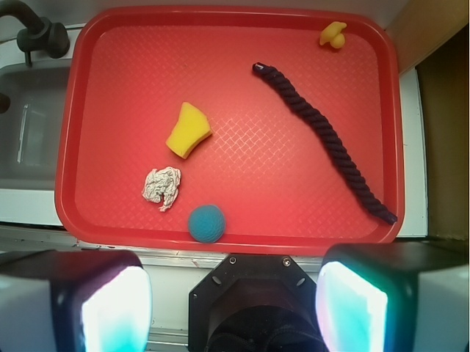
Swinging the camera left or right: which one points it more at the crumpled white paper wad? Return JSON. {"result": "left"}
If the photo were mistakenly rotated 180 degrees and then flipped left-to-right, which side of centre would the crumpled white paper wad be on, right or left? Return JSON. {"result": "left"}
